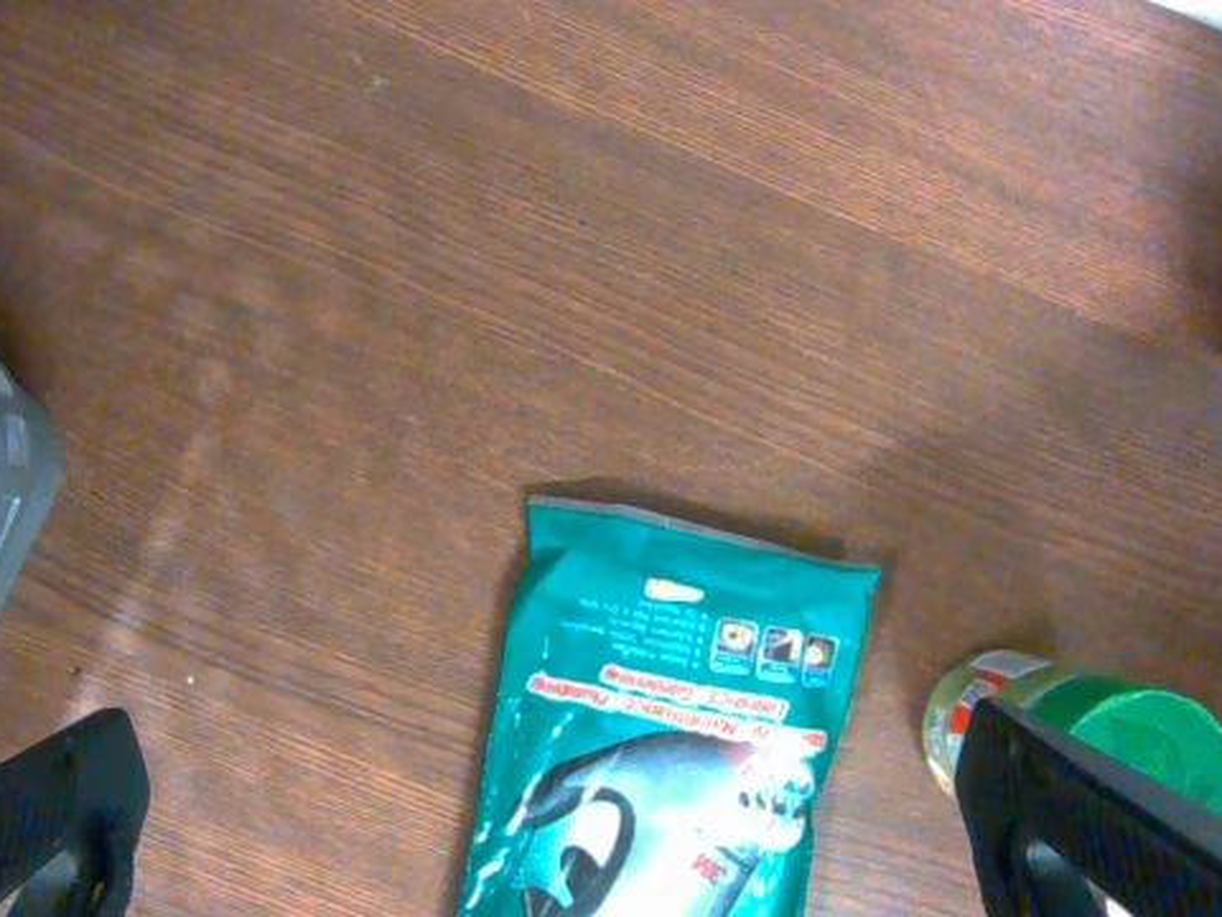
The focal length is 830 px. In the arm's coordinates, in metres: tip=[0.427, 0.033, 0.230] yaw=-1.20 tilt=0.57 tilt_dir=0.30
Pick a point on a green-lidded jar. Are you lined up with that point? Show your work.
Green-lidded jar: at (1134, 722)
Where the gripper would land: (525, 610)
Offset right in the picture ≈ 0.190 m
Offset up in the picture ≈ -0.029 m
Picture right, in the arm's axes = (cos(yaw), sin(yaw)) = (cos(-1.20), sin(-1.20)) = (0.362, -0.932)
Picture up, in the arm's axes = (-sin(yaw), cos(yaw)) = (0.932, 0.362)
Move = offset right · picture right + offset up · picture up = 0.190 · (0.362, -0.932) + (-0.029) · (0.932, 0.362) = (0.042, -0.188) m
Target = tip + move = (0.427, 0.033) + (0.042, -0.188) = (0.469, -0.155) m
Distance to move = √(0.042² + (-0.188)²) = 0.193 m
Lined up (within 0.02 m)? 0.193 ≥ 0.02, so no
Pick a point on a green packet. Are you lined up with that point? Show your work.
Green packet: at (688, 627)
Where the gripper would land: (525, 610)
Offset right in the picture ≈ 0.061 m
Offset up in the picture ≈ -0.006 m
Picture right, in the arm's axes = (cos(yaw), sin(yaw)) = (cos(-1.20), sin(-1.20)) = (0.362, -0.932)
Picture up, in the arm's axes = (-sin(yaw), cos(yaw)) = (0.932, 0.362)
Move = offset right · picture right + offset up · picture up = 0.061 · (0.362, -0.932) + (-0.006) · (0.932, 0.362) = (0.016, -0.059) m
Target = tip + move = (0.427, 0.033) + (0.016, -0.059) = (0.443, -0.026) m
Distance to move = √(0.016² + (-0.059)²) = 0.061 m
Lined up (within 0.02 m)? 0.061 ≥ 0.02, so no
